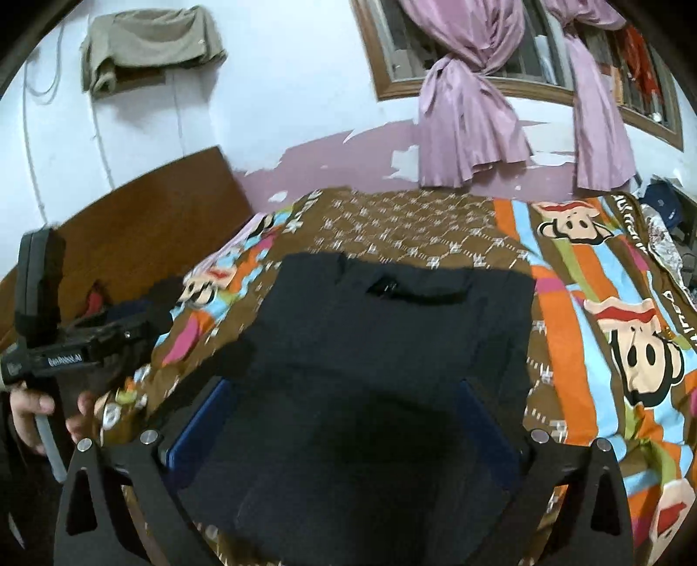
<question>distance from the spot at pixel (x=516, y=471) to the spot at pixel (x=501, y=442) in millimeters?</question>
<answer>approximately 12mm</answer>
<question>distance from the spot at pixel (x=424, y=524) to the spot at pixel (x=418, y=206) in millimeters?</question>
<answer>approximately 960mm</answer>
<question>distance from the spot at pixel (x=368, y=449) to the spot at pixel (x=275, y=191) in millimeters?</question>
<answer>approximately 1380mm</answer>
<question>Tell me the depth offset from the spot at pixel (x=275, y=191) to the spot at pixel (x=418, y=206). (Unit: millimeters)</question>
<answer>approximately -410mm</answer>
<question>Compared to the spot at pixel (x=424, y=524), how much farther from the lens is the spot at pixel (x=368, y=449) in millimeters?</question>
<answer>approximately 84mm</answer>
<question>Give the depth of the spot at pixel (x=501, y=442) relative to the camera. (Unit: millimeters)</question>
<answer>approximately 66mm</answer>
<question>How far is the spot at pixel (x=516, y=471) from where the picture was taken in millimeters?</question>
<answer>approximately 55mm</answer>
